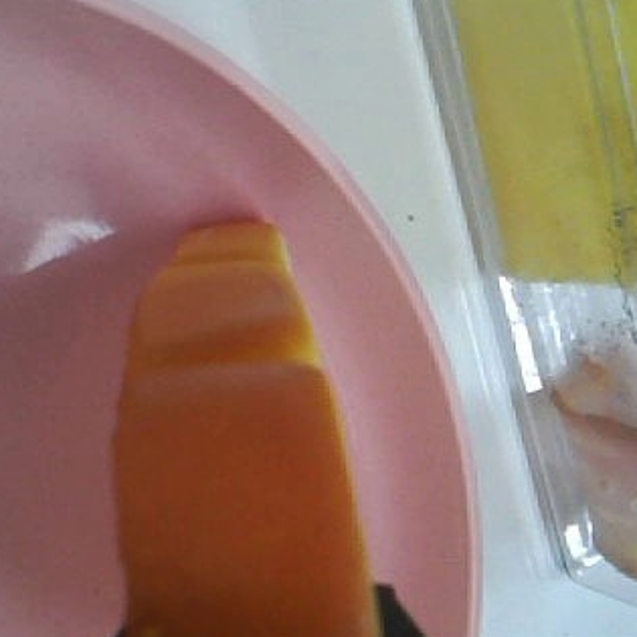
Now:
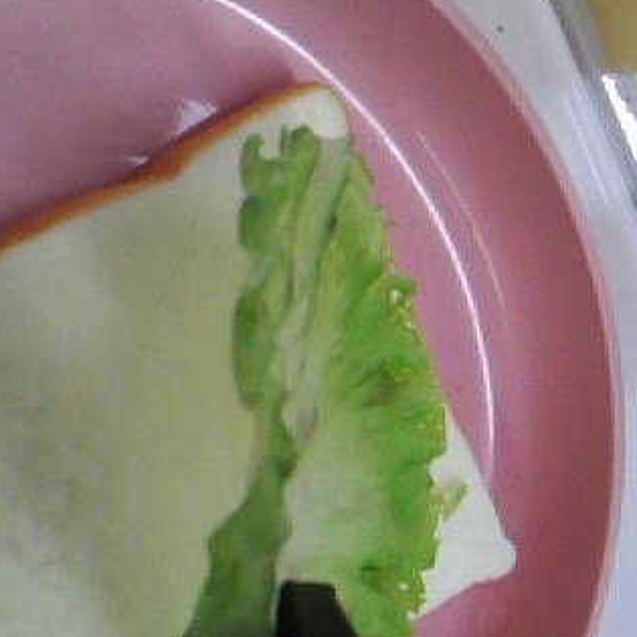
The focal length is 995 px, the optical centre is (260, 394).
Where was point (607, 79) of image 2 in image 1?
[504, 282]
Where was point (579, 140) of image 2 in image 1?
[469, 333]
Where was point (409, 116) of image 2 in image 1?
[315, 298]
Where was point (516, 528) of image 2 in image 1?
out of view
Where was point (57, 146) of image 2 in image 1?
out of view
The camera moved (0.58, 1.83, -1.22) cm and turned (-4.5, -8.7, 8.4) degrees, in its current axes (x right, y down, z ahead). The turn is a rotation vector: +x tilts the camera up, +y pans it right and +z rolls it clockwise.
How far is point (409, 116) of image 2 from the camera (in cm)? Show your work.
In image 1: (315, 298)
Lens distortion: small
Corrected for the turn = (315, 298) rotated by (4.5, 8.7, -8.4) degrees = (449, 197)
Parallax in y = 197 − 116 = 81 px
Pixels from centre = 197 − 394 = -197 px
Depth = (focal length × move down − pixels from centre × move ahead) ÷ parallax = (995 × 1.83 − (-197) × (-1.22)) ÷ 81 = (1820.85 − 240.34) ÷ 81 = 1580.51 ÷ 81 = 19.5 cm
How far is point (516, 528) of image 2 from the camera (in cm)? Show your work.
In image 1: out of view, so can't triangulate
Depth ≈ 22.1 cm
